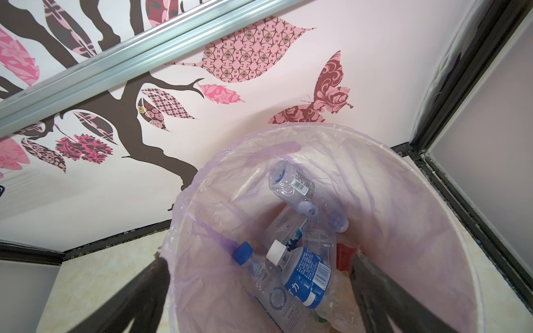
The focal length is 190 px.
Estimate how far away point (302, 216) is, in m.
0.371
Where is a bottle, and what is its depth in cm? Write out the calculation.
Location: (317, 285)
Opposite edges: (304, 304), (332, 269)
Size in the image = √((332 - 304)² + (304 - 269)²) = 45 px
Physical size ≈ 5.9 cm
Depth = focal length × physical size / size in the image = 190 × 5.9 / 45 = 24.9 cm
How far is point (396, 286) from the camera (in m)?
0.069
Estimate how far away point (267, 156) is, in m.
0.280
